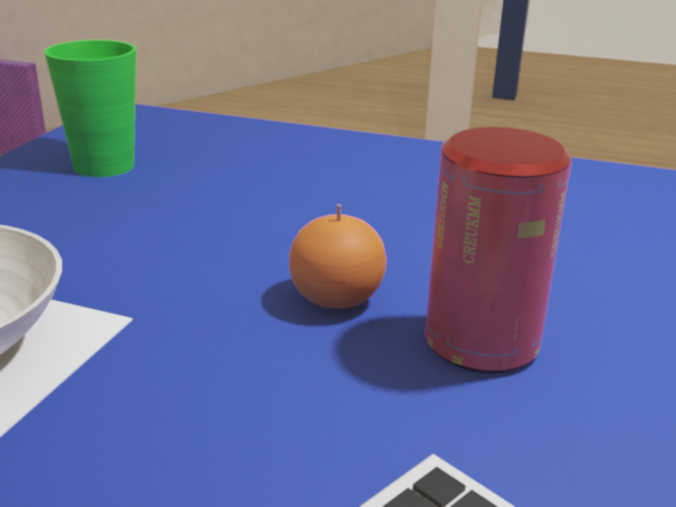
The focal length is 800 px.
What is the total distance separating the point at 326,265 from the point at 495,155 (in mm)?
122

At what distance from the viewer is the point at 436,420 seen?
404 mm

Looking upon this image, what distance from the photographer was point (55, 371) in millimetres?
432

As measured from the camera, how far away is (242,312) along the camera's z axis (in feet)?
1.61

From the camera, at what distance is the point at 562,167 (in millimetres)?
394

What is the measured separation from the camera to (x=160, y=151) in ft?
2.42

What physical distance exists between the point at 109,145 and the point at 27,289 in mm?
223

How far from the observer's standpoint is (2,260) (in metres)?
0.49

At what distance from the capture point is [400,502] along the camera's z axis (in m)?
0.33

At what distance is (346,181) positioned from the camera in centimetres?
68.6

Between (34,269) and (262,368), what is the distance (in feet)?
0.50

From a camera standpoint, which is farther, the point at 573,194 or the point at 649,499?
the point at 573,194

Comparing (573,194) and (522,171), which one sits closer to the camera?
(522,171)

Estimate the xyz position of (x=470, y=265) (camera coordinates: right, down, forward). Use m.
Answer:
(0.068, 0.006, 0.412)

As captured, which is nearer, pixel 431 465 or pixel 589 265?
pixel 431 465

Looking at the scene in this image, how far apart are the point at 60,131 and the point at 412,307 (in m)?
0.45

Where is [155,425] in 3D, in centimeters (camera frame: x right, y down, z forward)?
(-9.0, 8.5, 39.5)
